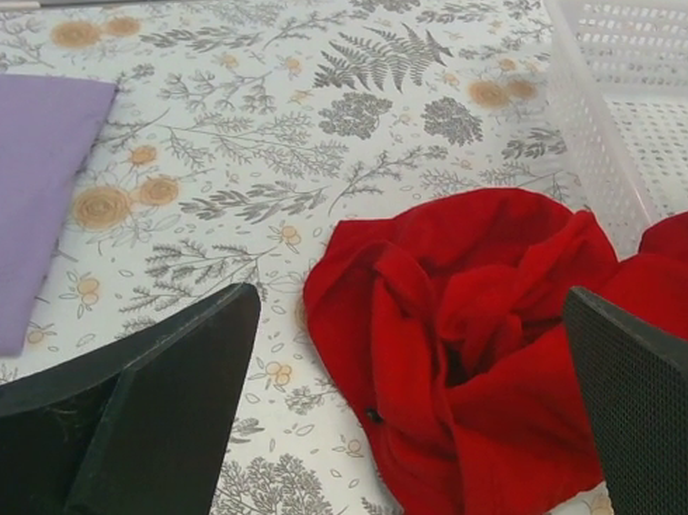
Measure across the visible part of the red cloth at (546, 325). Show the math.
Real span ≈ 19.1 cm
Edge pixels: (514, 190), (585, 489)
Span in pixels = √((585 − 514)² + (489 − 190)²) = 307 px
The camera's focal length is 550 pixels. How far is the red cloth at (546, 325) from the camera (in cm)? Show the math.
Distance from the camera = focal length × real span / span in pixels = 550 × 19.1 / 307 = 34.2 cm
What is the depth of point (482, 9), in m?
0.634
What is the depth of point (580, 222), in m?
0.323
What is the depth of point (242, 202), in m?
0.425
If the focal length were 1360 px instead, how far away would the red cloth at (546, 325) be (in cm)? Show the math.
Distance from the camera = focal length × real span / span in pixels = 1360 × 19.1 / 307 = 84.6 cm
